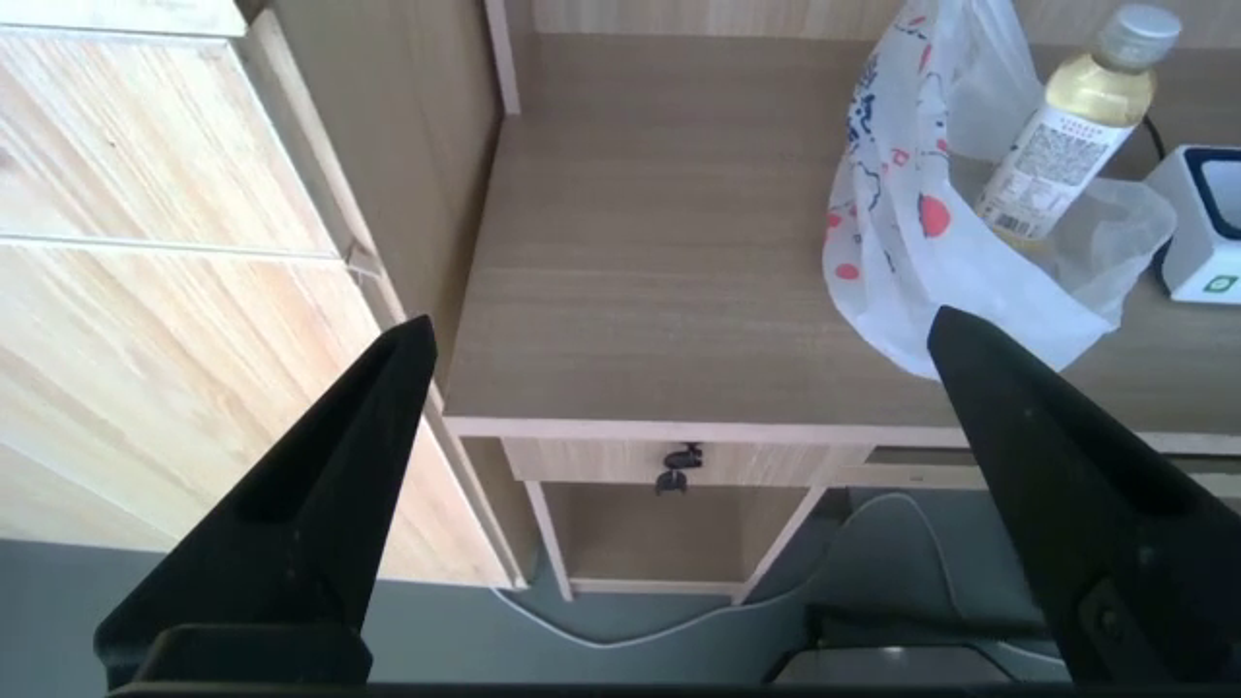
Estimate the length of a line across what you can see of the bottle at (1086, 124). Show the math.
Actual size: about 6.1 cm
Opposite edges: (1045, 92), (1116, 149)
Apparent size = sqrt((1116 - 1045)^2 + (149 - 92)^2) = 91 px
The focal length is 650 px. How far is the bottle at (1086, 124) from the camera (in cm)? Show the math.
Depth = focal length * actual size / apparent size = 650 * 6.1 / 91 = 43.6 cm
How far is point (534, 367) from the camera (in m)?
0.46
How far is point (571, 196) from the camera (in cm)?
54.9
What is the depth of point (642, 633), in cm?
103.0
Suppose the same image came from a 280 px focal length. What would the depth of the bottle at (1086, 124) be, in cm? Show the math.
Depth = focal length * actual size / apparent size = 280 * 6.1 / 91 = 18.8 cm
